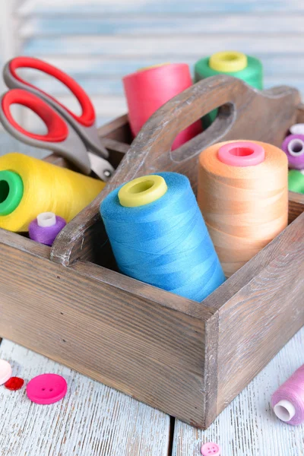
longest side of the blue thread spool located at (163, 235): 4 inches
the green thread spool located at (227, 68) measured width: 2 inches
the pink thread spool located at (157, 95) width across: 2 inches
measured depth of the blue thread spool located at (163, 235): 27 inches
